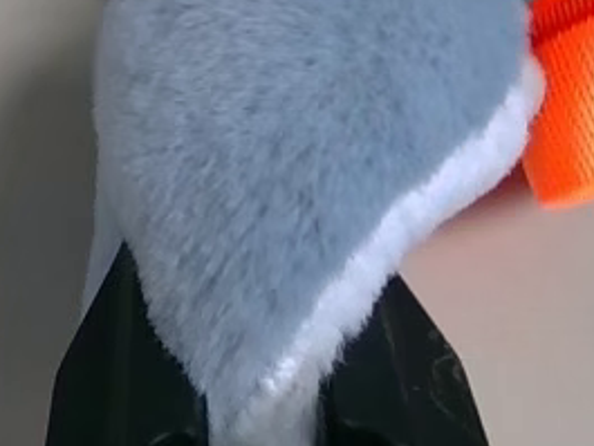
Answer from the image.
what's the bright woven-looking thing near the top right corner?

looks like an orange fabric strap

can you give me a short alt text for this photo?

grey and white plush held in a black gripper

Measure point column 355, row 205 to the spot at column 299, row 137, straight line. In millimetres, please. Format: JSON

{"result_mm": 9}

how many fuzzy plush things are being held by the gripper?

just one

